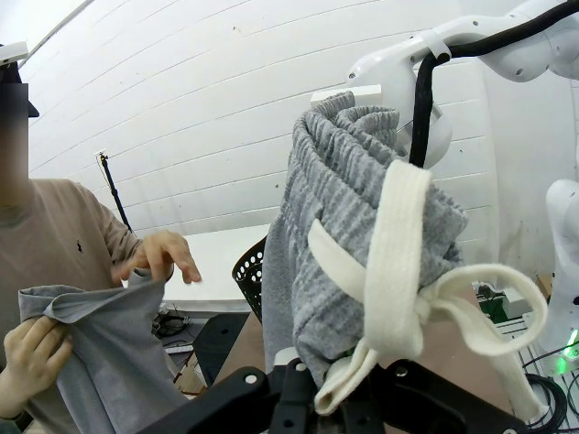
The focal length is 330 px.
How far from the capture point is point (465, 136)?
1.475 meters

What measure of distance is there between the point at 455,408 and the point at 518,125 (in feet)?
5.794

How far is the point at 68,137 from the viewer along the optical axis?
6.856 feet

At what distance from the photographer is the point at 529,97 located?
4.177ft

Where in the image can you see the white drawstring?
(400, 273)

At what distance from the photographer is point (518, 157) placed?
1.404 meters

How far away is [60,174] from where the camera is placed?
2250 mm

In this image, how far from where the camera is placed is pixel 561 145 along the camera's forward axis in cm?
129.6

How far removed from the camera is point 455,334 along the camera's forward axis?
0.598m

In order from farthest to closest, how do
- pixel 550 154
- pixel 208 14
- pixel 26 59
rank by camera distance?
pixel 26 59 > pixel 208 14 > pixel 550 154

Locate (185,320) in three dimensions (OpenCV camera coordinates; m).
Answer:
(-0.816, 0.806, 2.428)

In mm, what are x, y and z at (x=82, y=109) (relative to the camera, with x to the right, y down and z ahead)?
(-1482, -777, 1968)

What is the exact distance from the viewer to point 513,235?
5.110ft

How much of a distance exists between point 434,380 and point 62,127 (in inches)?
109.33

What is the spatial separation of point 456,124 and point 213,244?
1.306 metres

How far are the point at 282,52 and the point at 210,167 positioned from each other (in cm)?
77.1

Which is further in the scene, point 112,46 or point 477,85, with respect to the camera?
point 112,46
